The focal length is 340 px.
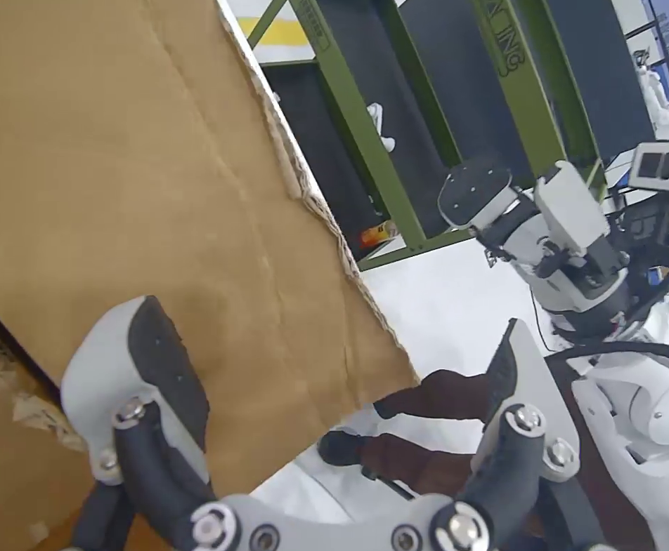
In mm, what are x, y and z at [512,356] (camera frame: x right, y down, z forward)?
(54, 24, 98)

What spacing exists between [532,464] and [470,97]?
49.54 inches

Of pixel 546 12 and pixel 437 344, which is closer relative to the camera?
pixel 546 12

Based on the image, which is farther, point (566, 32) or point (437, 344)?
point (437, 344)

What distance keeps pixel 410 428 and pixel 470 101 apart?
1.164 m

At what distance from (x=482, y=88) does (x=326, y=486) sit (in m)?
1.317

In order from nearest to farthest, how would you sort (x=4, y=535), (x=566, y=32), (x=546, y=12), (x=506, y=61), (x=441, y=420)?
(x=4, y=535) → (x=506, y=61) → (x=546, y=12) → (x=566, y=32) → (x=441, y=420)

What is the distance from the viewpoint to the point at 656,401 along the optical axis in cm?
23.1

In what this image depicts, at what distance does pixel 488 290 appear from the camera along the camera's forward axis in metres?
1.988

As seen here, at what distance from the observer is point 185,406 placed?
92 millimetres

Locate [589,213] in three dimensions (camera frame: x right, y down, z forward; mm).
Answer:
(153, -38, 197)

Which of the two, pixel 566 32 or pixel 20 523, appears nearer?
pixel 20 523

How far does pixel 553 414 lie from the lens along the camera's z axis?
82mm

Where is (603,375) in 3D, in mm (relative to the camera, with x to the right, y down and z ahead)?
(215, 79, 250)

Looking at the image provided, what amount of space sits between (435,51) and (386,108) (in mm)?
446

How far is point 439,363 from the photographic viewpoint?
5.065ft

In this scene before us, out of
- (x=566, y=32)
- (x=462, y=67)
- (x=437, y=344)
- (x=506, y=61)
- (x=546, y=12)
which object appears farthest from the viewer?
(x=437, y=344)

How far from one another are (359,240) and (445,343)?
2.516ft

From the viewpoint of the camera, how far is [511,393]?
86 mm

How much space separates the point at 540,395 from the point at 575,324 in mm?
198

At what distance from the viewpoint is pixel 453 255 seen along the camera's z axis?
1.826 metres

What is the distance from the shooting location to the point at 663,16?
3.938 meters

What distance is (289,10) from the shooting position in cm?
134.8
